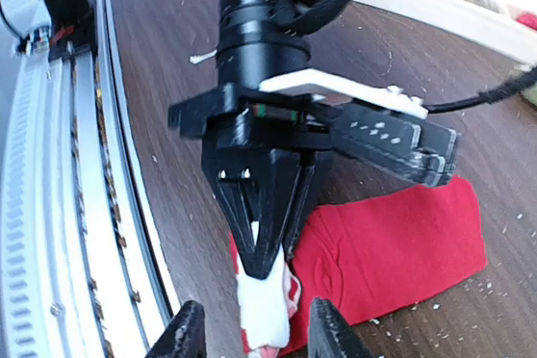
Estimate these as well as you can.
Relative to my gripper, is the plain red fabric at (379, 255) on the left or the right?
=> Right.
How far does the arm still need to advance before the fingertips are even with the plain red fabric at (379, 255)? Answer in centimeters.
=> 9.0cm.
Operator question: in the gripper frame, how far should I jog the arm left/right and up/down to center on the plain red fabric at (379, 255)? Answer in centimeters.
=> Right: 8.4cm, down: 6.4cm.
